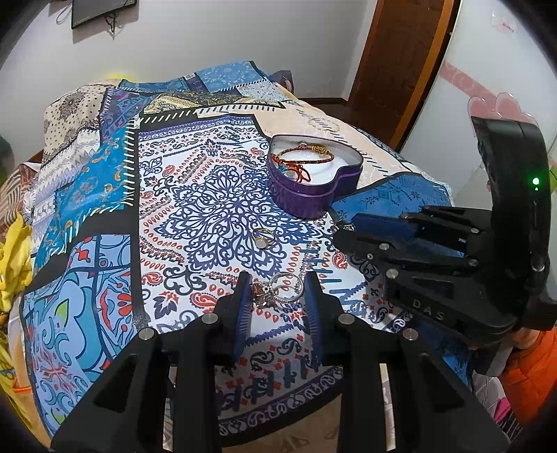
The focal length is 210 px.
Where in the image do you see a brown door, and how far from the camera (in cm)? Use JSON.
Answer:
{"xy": [400, 70], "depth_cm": 122.5}

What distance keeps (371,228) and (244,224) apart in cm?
10.8

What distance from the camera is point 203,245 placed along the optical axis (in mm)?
149

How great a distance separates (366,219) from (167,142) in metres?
0.240

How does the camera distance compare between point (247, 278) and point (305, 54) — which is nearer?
point (247, 278)

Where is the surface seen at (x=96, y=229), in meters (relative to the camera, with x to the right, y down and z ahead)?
(-0.143, 0.003, 0.123)

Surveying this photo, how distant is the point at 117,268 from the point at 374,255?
17.1 centimetres

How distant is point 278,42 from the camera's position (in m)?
1.150

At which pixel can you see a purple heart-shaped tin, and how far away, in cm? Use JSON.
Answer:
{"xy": [306, 195], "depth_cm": 17.0}

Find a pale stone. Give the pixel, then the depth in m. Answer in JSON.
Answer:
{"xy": [262, 242], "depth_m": 0.167}

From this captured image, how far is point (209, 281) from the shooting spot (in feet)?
0.401

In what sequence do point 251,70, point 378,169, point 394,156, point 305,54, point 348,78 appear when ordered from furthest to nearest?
1. point 348,78
2. point 305,54
3. point 251,70
4. point 394,156
5. point 378,169

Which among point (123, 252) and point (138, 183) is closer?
point (123, 252)

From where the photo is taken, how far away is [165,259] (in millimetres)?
130

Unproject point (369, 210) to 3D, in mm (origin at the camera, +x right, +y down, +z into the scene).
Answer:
(87, -13, 195)

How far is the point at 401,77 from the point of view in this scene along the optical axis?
1259 millimetres

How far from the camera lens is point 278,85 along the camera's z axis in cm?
61.3

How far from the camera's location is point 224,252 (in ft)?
0.490

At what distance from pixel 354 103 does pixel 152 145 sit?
7.185 feet

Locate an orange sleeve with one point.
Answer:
(529, 366)

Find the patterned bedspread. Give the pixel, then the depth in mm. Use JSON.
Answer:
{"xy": [209, 195], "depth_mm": 192}

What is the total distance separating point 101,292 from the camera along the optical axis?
3.54 inches
